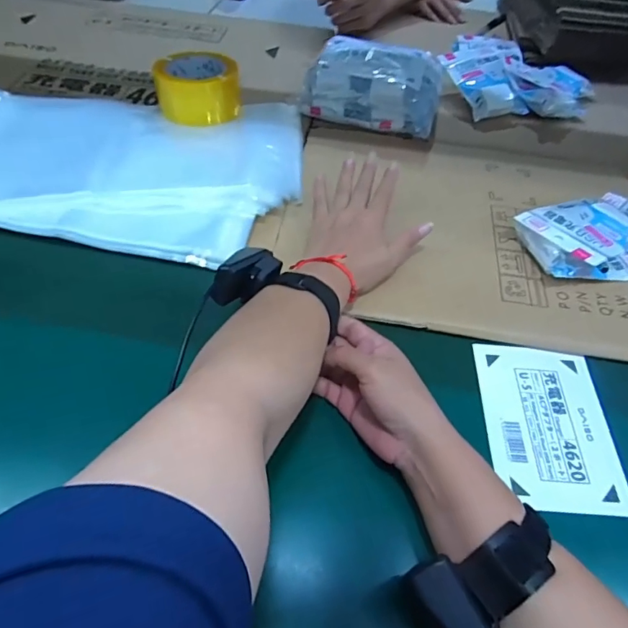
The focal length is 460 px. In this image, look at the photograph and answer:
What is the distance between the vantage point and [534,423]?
0.41 meters

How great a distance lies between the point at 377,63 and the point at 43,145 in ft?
1.44

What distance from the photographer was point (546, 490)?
1.234ft

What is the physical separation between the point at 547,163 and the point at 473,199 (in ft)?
0.46

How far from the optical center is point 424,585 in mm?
286

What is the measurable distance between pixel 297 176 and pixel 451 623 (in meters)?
0.45

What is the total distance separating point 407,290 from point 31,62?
666mm

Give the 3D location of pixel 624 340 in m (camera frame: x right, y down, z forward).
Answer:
(0.303, 0.025, 0.456)

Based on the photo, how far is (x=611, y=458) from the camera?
39.3cm

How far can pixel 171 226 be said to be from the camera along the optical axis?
488 mm

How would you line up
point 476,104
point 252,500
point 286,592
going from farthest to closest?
point 476,104 → point 286,592 → point 252,500

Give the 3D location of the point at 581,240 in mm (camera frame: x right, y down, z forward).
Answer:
(277, -76, 479)

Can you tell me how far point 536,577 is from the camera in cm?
28.4

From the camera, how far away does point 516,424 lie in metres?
0.41

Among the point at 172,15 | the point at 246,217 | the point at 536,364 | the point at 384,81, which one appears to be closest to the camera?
the point at 536,364

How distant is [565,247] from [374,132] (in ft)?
0.99

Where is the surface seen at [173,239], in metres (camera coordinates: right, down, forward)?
(-0.148, -0.079, 0.482)

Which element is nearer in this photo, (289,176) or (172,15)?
(289,176)

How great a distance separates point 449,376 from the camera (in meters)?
0.44

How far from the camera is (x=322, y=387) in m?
0.40

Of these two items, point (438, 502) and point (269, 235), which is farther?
point (269, 235)

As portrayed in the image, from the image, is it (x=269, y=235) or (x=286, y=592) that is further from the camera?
(x=269, y=235)

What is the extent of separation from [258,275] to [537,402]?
0.905 ft
